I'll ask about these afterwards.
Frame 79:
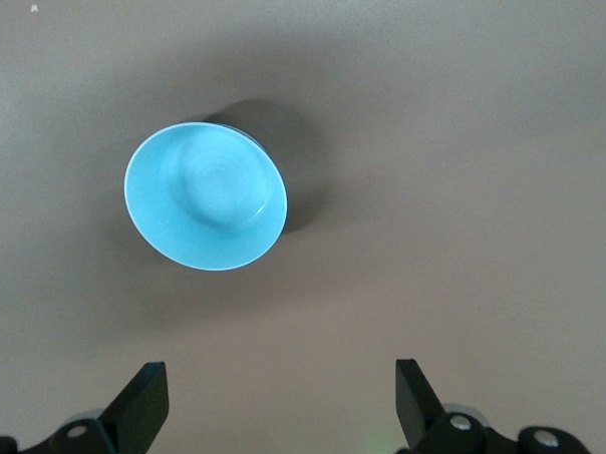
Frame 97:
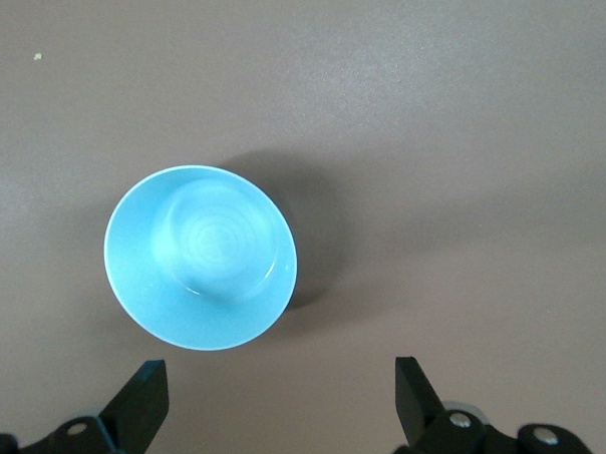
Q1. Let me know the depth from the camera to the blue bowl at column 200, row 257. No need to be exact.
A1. 0.29 metres

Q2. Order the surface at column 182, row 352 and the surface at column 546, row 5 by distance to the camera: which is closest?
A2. the surface at column 546, row 5

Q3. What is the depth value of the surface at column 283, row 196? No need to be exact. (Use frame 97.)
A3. 0.27 metres

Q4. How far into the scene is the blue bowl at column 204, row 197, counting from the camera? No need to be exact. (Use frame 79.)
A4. 0.34 metres

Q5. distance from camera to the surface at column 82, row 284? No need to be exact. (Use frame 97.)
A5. 0.29 metres

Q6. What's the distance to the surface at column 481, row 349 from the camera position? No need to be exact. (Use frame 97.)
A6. 0.29 metres

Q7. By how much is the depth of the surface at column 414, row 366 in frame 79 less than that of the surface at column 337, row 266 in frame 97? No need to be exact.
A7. 0.14 metres

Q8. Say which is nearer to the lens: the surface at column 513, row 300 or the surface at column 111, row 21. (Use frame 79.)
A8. the surface at column 111, row 21

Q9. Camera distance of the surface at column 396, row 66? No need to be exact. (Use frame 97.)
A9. 0.25 metres

